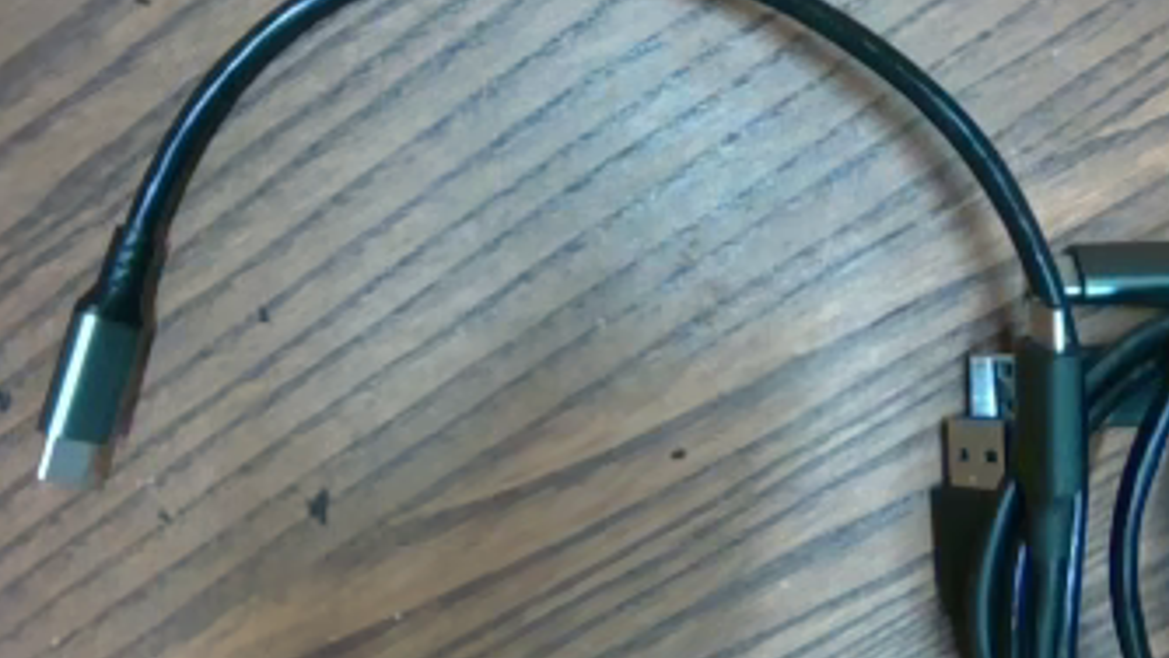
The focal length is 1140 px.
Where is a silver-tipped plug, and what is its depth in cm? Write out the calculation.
Pixel: (99, 362)
Edge pixels: (62, 483), (116, 321)
Apparent span = √((116 - 62)² + (483 - 321)²) = 171 px
True span ≈ 3.0 cm
Depth = focal length · true span / apparent span = 1140 · 3.0 / 171 = 20.0 cm
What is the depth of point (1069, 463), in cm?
18.2
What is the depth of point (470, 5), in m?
0.195
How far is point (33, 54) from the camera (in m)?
0.192
